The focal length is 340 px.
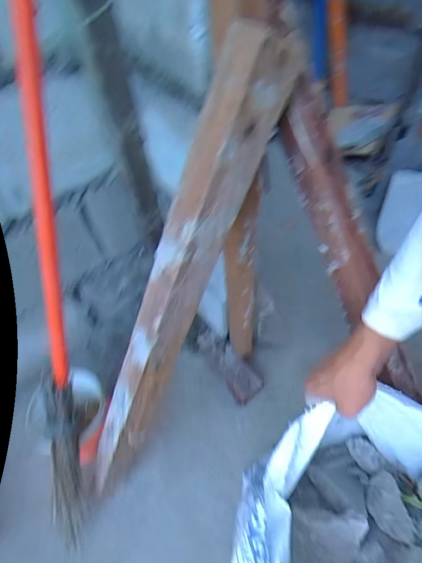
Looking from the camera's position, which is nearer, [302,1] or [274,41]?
[274,41]

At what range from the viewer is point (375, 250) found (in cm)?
106.7

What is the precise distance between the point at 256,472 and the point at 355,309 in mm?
475

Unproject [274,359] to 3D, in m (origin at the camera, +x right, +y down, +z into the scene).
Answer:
(0.168, 0.208, 0.916)

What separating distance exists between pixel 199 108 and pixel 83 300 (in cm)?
62.9

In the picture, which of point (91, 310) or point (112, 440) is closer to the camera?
point (112, 440)

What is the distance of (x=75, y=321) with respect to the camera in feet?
3.010

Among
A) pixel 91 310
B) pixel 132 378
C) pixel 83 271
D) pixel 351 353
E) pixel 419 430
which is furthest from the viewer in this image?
pixel 91 310

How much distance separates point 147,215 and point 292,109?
456 mm

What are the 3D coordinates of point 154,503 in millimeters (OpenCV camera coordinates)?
(-129, 502, 779)

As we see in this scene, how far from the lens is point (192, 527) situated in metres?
0.758

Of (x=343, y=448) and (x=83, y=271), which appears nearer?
(x=343, y=448)

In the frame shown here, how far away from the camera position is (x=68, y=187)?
69.3 centimetres

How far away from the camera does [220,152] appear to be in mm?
339

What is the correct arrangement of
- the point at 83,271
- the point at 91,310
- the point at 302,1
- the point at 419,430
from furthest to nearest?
the point at 302,1 → the point at 91,310 → the point at 83,271 → the point at 419,430

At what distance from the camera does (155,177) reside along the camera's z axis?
2.272 feet

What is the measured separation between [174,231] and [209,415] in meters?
0.622

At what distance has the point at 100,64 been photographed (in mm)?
528

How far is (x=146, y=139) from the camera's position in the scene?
63.7 centimetres

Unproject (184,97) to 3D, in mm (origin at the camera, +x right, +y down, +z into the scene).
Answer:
(-36, -243, 454)

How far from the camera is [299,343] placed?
37.28 inches

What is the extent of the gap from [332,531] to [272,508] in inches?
5.62

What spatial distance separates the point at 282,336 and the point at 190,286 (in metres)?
0.565
